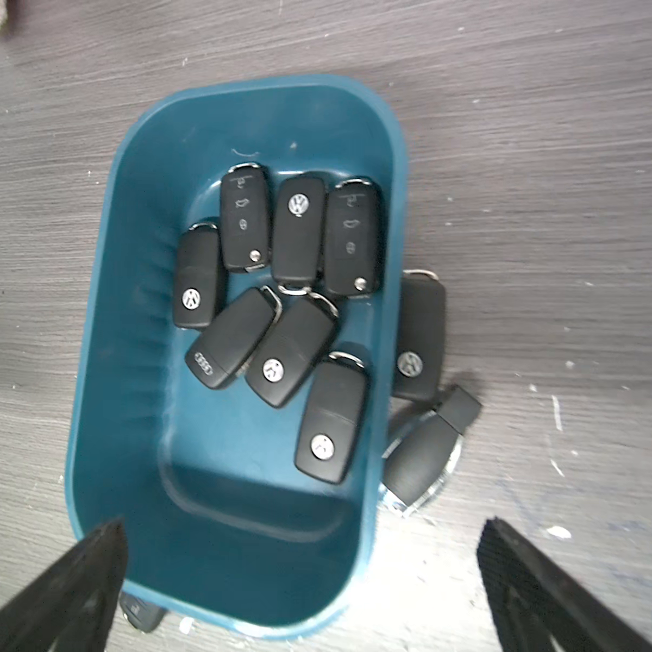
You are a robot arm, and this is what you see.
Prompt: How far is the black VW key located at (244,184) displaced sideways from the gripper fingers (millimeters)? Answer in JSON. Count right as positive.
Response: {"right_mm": -47}

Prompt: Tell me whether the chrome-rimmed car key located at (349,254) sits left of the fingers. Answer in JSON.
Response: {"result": false}

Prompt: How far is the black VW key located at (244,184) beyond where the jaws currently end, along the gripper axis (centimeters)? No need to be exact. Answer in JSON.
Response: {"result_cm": 18}

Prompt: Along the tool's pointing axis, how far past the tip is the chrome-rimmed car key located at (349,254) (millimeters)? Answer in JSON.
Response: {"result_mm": 145}

